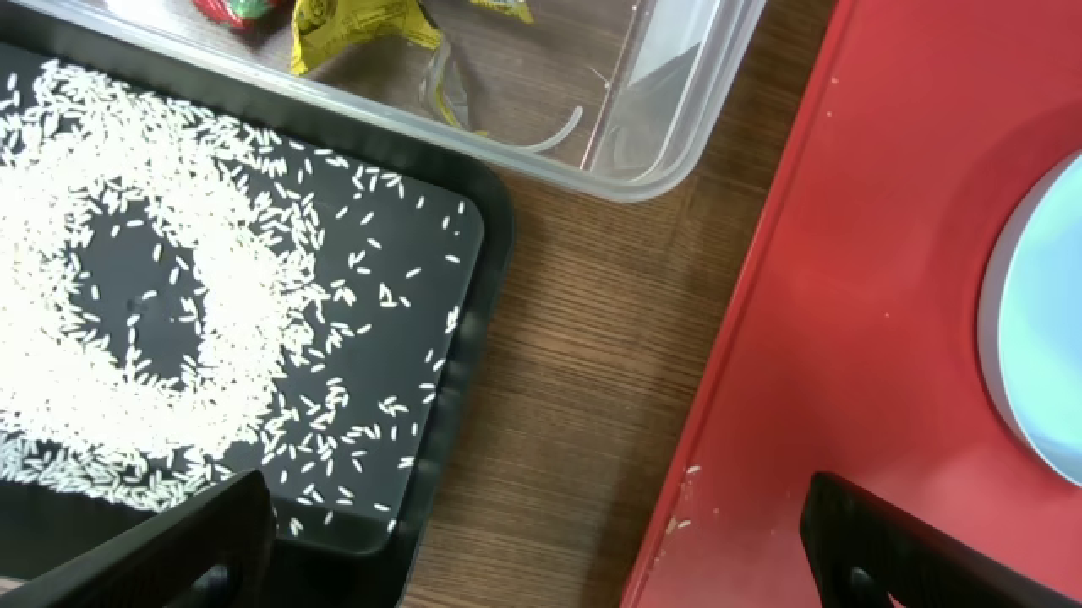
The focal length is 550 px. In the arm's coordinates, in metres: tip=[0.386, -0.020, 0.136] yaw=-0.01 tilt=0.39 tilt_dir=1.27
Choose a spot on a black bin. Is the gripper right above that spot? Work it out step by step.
Black bin: at (472, 304)
Where the gripper would land: (500, 354)
Offset right in the image: about -0.012 m
Offset up in the image: about 0.023 m
Image right, in the arm's axes = (cos(yaw), sin(yaw)) = (cos(-0.01), sin(-0.01)) = (1.000, -0.010)
Image up, in the arm's axes = (-sin(yaw), cos(yaw)) = (0.010, 1.000)
Move = offset right * image right + offset up * image up = -0.012 * (1.000, -0.010) + 0.023 * (0.010, 1.000) = (-0.012, 0.023) m
Target = tip + move = (0.386, -0.020) + (-0.012, 0.023) = (0.374, 0.003) m
Distance to move = sqrt((-0.012)^2 + 0.023^2) = 0.026 m
Lined up (within 0.02 m)? 0.026 >= 0.02, so no
